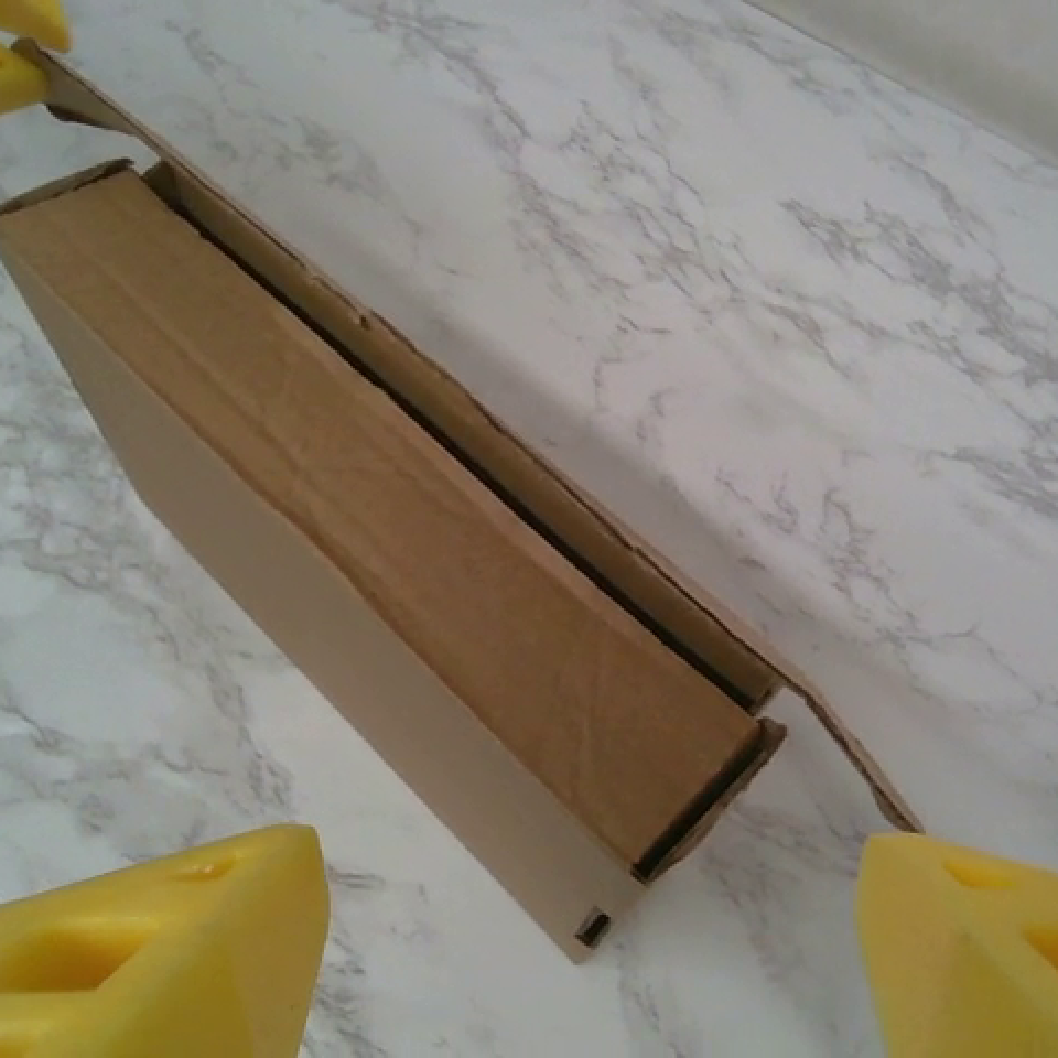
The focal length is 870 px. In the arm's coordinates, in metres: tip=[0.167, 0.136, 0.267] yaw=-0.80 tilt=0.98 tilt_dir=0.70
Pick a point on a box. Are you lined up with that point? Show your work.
Box: at (560, 695)
Where the gripper would land, going straight down: (530, 1003)
Error right in the image ≈ 0.001 m
Error up in the image ≈ 0.057 m
Image right, in the arm's axes = (cos(yaw), sin(yaw)) = (cos(-0.80), sin(-0.80)) = (0.697, -0.717)
Image up, in the arm's axes = (-sin(yaw), cos(yaw)) = (0.717, 0.697)
Move = error right * image right + error up * image up = 0.001 * (0.697, -0.717) + 0.057 * (0.717, 0.697) = (0.042, 0.039) m
Goal = tip + move = (0.167, 0.136) + (0.042, 0.039) = (0.209, 0.175) m
Distance to move = sqrt(0.042^2 + 0.039^2) = 0.057 m
Lined up (within 0.02 m)? 0.057 >= 0.02, so no
